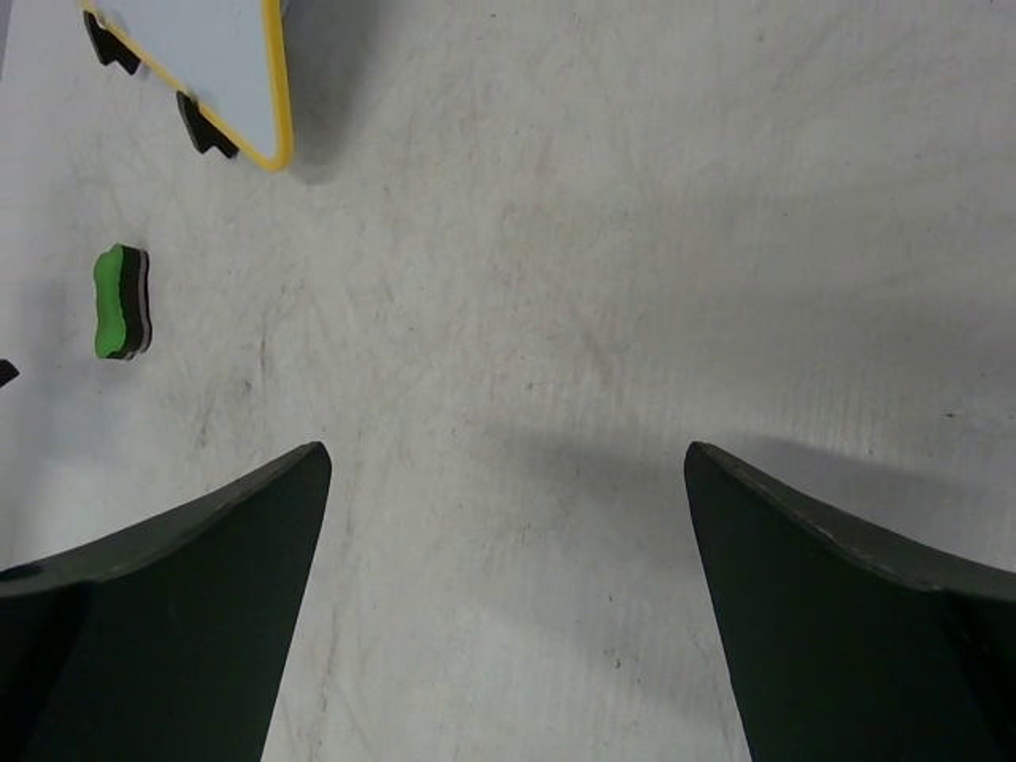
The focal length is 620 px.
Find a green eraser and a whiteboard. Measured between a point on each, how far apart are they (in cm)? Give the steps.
Green eraser: at (121, 269), depth ≈ 39.5 cm
Whiteboard: at (216, 48), depth ≈ 29.0 cm
Gap in the image plane ≈ 13.9 cm
Depth gap = 39.5 - 29.0 = 10.5 cm
Distance = sqrt(gap in the image plane^2 + depth gap^2) = sqrt(13.9^2 + 10.5^2) = 17.4 cm
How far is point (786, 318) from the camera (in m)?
0.185
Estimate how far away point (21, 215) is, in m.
0.552
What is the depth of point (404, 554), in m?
0.262
